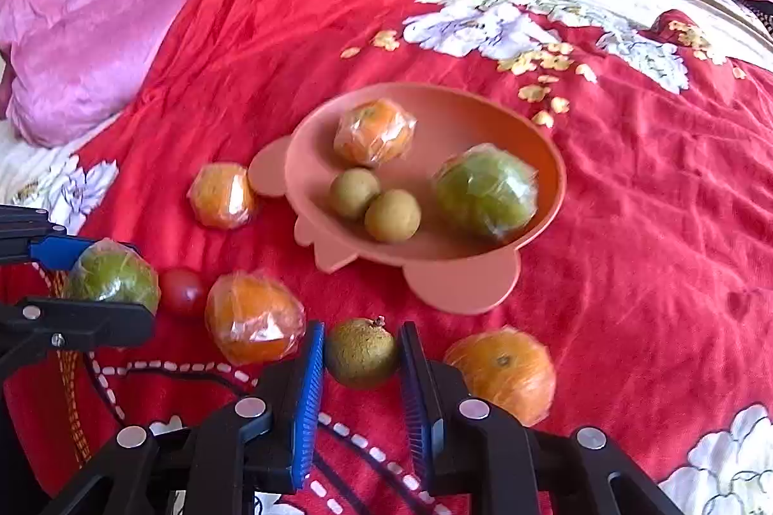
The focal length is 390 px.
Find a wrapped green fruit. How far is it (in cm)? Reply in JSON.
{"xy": [486, 191], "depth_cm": 16.2}
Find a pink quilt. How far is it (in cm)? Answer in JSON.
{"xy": [110, 7], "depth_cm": 33.6}
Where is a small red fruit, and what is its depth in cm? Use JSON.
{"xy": [182, 292], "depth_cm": 17.8}
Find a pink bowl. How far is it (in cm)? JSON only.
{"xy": [547, 154], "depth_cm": 18.9}
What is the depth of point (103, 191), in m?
0.252
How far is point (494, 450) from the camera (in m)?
0.065
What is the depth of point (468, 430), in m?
0.074
